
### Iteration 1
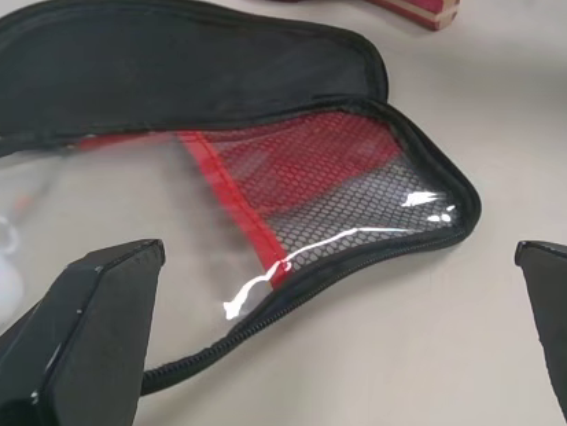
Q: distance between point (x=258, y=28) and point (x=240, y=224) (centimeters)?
About 20.4 centimeters

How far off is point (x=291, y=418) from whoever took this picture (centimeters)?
About 19.4 centimeters

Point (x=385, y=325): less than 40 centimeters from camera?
Yes


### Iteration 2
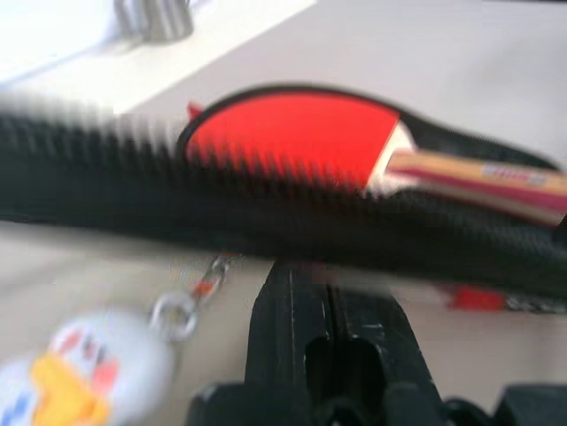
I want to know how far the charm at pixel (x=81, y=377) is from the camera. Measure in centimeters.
About 13.9 centimeters

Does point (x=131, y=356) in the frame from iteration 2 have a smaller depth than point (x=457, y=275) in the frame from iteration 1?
Yes

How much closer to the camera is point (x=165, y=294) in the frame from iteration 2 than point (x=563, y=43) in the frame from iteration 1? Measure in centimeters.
20.5 centimeters

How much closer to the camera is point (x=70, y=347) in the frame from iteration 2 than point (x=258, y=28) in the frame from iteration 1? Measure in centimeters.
25.6 centimeters

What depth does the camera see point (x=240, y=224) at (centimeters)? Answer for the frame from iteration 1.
About 25.6 centimeters

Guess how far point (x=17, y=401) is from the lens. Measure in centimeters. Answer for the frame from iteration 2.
About 13.2 centimeters

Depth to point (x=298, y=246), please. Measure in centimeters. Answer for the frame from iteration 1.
About 24.5 centimeters

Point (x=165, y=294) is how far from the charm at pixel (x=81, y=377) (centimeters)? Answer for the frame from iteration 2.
About 6.0 centimeters

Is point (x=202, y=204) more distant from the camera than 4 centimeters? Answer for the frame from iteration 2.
Yes

